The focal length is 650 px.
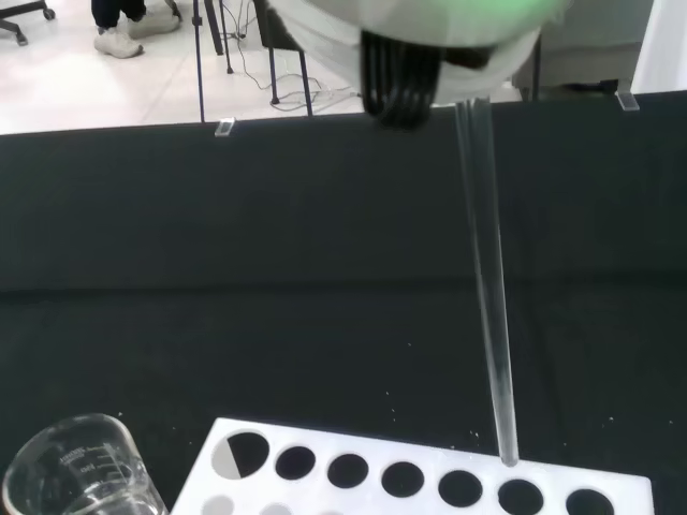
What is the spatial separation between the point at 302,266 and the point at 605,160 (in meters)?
0.348

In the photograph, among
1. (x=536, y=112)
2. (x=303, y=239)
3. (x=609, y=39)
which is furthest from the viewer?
(x=609, y=39)

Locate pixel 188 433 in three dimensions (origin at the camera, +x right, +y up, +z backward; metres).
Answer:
(-0.115, -0.129, -0.482)

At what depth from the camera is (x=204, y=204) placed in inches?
28.35

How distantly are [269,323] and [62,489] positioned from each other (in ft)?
0.708

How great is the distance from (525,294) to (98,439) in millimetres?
350

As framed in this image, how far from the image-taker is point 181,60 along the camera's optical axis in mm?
3131

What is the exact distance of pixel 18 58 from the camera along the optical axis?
337.1 cm

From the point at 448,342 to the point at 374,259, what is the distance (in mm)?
127

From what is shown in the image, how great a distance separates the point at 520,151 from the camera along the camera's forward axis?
0.737 meters

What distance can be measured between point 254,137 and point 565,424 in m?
0.530

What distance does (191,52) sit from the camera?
126.27 inches

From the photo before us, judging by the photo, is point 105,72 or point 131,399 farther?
point 105,72

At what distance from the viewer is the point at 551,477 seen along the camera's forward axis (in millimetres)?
326

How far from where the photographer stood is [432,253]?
0.613 metres

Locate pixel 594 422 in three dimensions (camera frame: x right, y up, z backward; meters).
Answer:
(0.170, -0.113, -0.454)

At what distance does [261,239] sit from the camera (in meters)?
0.658

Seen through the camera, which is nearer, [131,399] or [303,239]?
[131,399]

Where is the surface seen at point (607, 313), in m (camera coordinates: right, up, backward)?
(0.209, -0.045, -0.531)

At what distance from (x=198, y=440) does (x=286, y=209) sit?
0.951 ft

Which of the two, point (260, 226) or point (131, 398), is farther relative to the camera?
point (260, 226)

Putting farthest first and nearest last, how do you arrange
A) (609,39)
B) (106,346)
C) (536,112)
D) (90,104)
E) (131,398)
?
(90,104) → (609,39) → (536,112) → (106,346) → (131,398)

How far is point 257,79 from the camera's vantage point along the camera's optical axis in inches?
113.20
